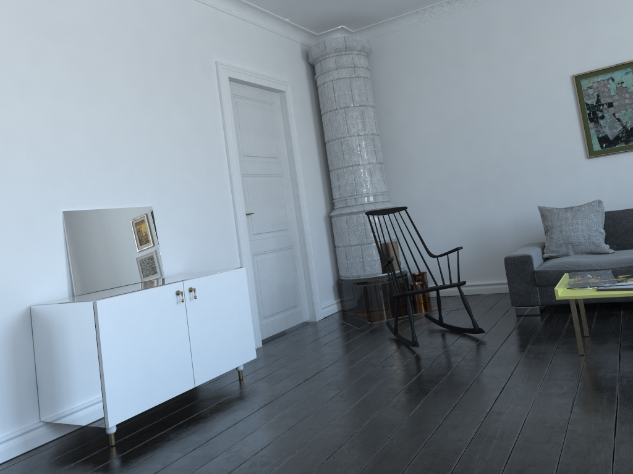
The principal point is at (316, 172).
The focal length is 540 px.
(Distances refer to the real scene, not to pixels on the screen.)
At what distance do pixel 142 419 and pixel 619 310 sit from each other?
345 cm

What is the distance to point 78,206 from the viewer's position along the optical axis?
10.9 ft

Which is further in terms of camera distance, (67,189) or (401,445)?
(67,189)

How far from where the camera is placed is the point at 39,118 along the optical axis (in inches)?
126

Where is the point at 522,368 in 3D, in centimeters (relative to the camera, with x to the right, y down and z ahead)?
(115, 110, 304)

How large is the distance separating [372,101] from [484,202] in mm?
1601

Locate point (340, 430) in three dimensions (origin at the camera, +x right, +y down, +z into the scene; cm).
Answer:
(11, 120, 252)

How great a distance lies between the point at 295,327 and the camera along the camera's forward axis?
5.24 m

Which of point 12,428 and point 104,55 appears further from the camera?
point 104,55

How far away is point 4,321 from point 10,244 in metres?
0.40

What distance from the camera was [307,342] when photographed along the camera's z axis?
14.8ft

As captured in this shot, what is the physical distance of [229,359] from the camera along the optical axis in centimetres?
344

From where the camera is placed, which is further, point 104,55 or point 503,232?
point 503,232

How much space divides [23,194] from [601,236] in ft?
14.1

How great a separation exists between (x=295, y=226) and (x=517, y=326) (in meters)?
2.32

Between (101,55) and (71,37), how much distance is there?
23 cm

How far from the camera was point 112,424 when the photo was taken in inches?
105

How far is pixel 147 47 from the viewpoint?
4.06 meters

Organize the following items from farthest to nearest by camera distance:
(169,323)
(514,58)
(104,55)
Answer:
(514,58)
(104,55)
(169,323)

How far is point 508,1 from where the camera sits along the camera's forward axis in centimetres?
555

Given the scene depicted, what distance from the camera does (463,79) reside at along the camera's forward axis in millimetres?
5770

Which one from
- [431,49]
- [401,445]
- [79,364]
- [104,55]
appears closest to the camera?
[401,445]

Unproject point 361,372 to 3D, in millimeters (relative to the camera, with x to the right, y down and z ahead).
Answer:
(281, 1258, 3413)
